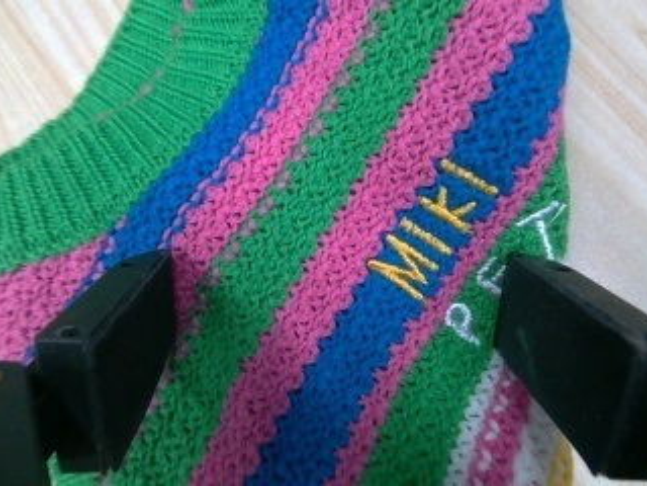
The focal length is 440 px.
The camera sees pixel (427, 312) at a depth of 9 cm.
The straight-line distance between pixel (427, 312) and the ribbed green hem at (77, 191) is 8 cm.
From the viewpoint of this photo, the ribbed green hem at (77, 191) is 9 cm away.
